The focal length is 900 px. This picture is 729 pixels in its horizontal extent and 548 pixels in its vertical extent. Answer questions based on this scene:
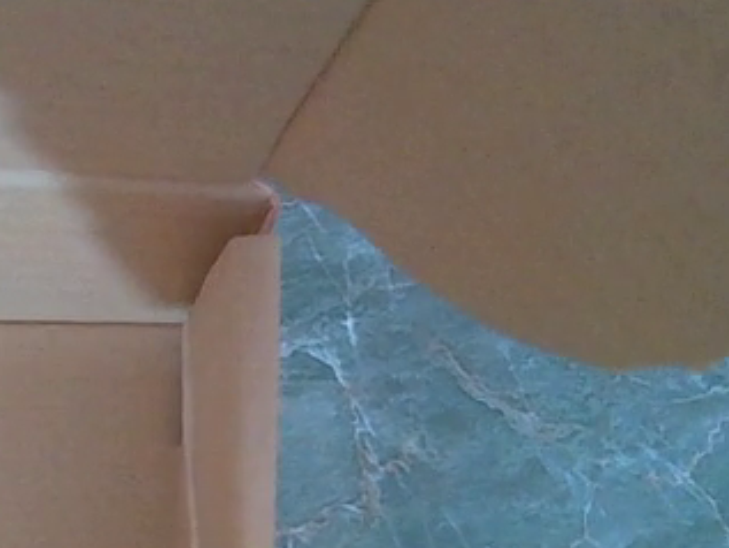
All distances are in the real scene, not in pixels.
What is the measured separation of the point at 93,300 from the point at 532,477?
3.09 inches

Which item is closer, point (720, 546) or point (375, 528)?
point (375, 528)

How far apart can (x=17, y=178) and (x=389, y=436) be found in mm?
74

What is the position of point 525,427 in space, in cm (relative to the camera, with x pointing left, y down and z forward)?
(-2.7, 2.6, 15.6)

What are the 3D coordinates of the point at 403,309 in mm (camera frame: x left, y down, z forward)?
(-6, 6, 154)

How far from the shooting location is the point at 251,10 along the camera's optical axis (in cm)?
7.6

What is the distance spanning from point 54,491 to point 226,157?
2.17 inches

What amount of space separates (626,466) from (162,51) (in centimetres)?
11.6

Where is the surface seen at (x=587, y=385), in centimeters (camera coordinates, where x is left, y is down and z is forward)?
(-3.9, 2.0, 16.4)

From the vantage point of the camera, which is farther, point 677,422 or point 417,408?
point 677,422

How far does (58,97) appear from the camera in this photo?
0.084 m

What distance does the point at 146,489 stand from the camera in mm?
123

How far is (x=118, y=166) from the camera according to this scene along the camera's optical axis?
95 millimetres

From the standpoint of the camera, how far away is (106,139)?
91 mm

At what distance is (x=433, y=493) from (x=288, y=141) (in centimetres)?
7.0

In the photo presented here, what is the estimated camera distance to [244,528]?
9.0 centimetres

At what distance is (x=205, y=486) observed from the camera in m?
0.114

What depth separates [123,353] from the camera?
129 mm

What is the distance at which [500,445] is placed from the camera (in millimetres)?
152

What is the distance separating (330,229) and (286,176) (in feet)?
0.164
